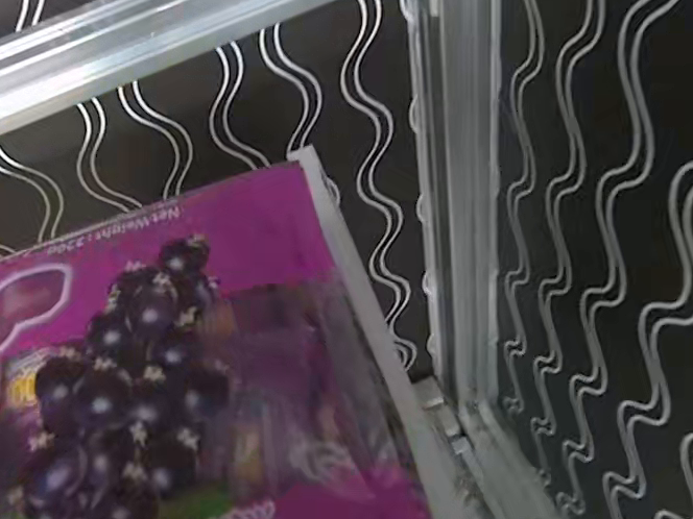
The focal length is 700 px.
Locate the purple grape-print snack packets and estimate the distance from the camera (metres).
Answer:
[148, 423], 0.166 metres

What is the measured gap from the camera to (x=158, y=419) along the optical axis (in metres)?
0.17

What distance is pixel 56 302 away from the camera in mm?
191

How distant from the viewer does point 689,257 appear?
30.0cm

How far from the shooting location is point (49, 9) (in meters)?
0.32

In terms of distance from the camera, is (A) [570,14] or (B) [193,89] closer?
(A) [570,14]

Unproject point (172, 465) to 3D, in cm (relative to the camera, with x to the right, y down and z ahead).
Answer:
(-4.1, 4.4, 16.0)

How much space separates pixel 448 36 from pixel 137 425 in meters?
0.28

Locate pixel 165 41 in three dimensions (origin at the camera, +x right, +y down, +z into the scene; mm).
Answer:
(-89, -99, 323)

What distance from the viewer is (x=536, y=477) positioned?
0.59 m

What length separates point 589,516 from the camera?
20.74 inches

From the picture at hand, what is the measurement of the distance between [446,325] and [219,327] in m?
0.42

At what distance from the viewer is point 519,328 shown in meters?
0.52

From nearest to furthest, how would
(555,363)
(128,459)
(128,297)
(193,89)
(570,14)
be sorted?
(128,459) < (128,297) < (570,14) < (193,89) < (555,363)

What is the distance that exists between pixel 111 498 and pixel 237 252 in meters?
0.07

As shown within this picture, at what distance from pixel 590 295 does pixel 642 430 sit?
0.230 ft

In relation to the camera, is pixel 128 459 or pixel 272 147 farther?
pixel 272 147

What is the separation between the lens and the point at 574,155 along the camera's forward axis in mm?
358
